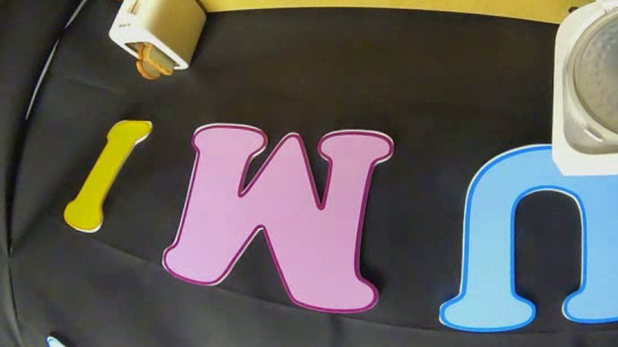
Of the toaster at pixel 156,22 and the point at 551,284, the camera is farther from the toaster at pixel 156,22.
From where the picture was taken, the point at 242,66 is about 0.68 meters away.
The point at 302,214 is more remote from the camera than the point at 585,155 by 0.26 meters.
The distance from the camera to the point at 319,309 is 0.49 meters.
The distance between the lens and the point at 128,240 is 0.63 meters.
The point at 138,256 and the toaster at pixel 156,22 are 0.49 meters apart.
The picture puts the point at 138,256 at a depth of 0.61 meters.
